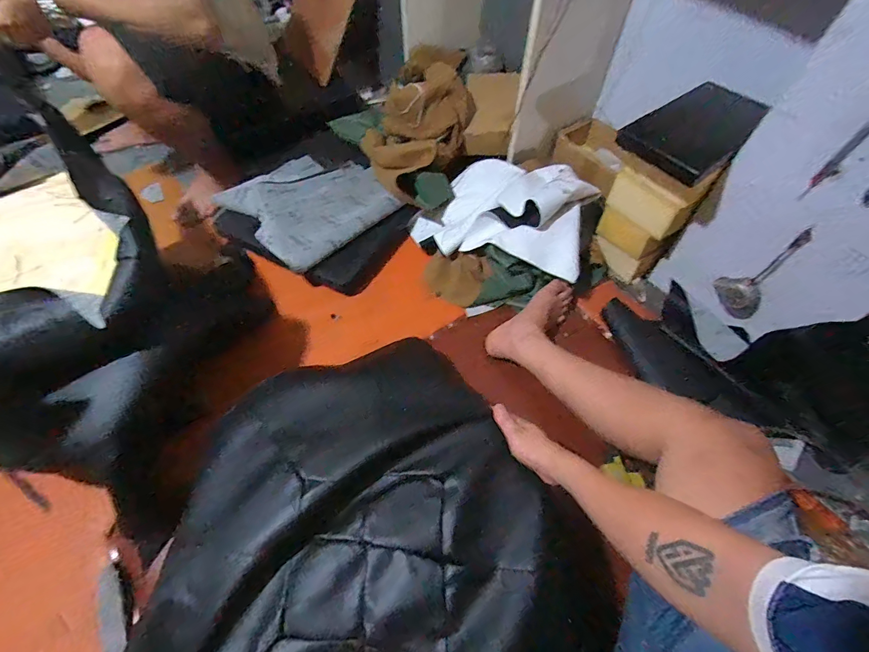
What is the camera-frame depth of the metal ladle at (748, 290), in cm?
76.3
